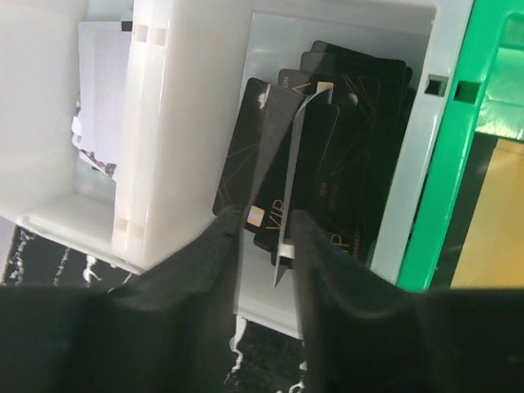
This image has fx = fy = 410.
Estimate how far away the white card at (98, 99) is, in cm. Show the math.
Real size ≈ 9.8 cm
Opposite edges: (94, 167), (104, 21)
Apparent size = √((104 − 94)² + (167 − 21)²) = 146 px
Depth = focal length × real size / apparent size = 410 × 9.8 / 146 = 27.5 cm
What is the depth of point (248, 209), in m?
0.244
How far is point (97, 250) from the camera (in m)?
0.238
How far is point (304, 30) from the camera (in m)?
0.222
